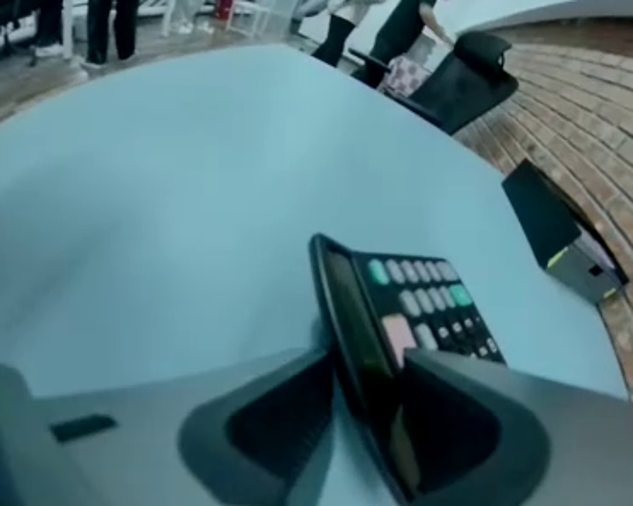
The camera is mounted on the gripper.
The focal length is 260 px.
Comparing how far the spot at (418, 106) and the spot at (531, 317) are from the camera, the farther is the spot at (418, 106).
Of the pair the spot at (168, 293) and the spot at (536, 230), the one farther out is the spot at (536, 230).
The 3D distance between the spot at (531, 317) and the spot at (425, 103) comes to 117 centimeters.
